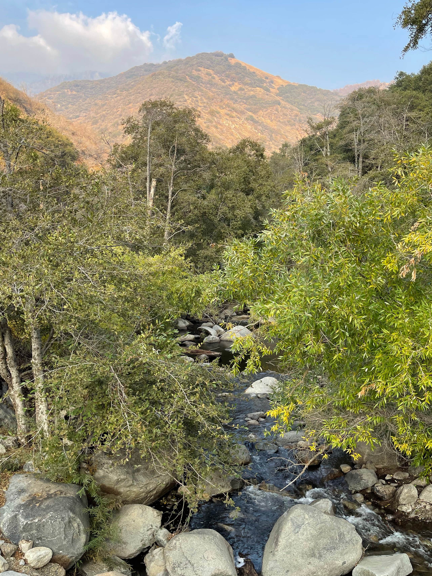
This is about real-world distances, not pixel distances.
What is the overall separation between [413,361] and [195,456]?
4418 millimetres

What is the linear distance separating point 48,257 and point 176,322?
18.0 m

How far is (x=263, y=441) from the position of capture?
11.9 metres

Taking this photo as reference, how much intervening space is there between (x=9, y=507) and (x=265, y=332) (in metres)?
5.15

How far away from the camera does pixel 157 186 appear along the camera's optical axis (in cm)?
3171

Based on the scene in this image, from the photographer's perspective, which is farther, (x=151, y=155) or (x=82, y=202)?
(x=151, y=155)

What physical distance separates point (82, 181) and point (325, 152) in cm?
4032

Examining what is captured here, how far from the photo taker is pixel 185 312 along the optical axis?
18264 millimetres

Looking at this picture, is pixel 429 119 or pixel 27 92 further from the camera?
pixel 27 92

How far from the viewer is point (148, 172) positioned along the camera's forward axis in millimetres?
28785

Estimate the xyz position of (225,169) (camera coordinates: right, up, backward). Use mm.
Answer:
(807, 9919, -34879)

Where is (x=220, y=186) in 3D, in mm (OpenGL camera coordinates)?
(383, 8124, -33408)

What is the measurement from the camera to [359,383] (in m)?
7.38

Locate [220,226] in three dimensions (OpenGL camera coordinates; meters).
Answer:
(0.31, 4.80, -32.85)

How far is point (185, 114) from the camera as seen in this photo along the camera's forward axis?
31265 millimetres

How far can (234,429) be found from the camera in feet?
41.7

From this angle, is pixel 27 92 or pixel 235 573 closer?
pixel 235 573

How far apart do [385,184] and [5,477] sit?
2451 cm

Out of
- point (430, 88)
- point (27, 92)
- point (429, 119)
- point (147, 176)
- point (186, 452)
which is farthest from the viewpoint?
point (27, 92)

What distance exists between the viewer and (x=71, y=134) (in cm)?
5501

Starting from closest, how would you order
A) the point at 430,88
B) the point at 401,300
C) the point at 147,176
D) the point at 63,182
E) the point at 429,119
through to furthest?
the point at 401,300 → the point at 63,182 → the point at 429,119 → the point at 147,176 → the point at 430,88

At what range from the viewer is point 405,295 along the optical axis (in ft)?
22.1

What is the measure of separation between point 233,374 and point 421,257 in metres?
4.68
